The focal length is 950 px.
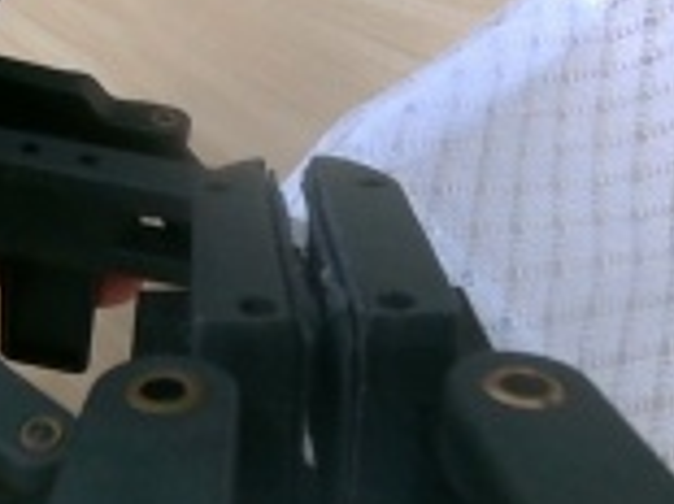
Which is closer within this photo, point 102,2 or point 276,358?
point 276,358

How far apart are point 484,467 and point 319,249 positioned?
1.29 inches

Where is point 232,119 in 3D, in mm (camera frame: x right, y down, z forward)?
(-28, -35, 249)

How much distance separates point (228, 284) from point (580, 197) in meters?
0.109

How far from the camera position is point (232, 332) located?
77 mm

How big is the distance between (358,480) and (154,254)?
86 millimetres

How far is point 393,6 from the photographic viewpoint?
0.750ft

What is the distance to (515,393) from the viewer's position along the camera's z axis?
0.243ft

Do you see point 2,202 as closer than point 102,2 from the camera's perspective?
Yes

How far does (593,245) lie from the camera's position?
0.173 metres

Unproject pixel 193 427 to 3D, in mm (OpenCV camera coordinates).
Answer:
(-10, 12, 66)

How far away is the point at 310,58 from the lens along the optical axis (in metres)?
0.240

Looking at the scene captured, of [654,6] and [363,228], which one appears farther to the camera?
[654,6]

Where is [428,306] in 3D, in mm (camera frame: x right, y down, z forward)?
(7, 4, 78)

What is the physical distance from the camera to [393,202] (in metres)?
0.096

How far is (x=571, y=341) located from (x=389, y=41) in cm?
9.0

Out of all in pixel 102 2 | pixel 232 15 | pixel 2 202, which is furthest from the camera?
pixel 102 2

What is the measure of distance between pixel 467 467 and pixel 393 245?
0.084ft

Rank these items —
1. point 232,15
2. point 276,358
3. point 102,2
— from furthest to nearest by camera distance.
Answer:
point 102,2, point 232,15, point 276,358

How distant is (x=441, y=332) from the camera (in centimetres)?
7.8

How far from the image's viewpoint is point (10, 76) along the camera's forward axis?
0.575ft

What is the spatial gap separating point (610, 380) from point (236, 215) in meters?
0.091

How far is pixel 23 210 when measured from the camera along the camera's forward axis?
0.156 metres
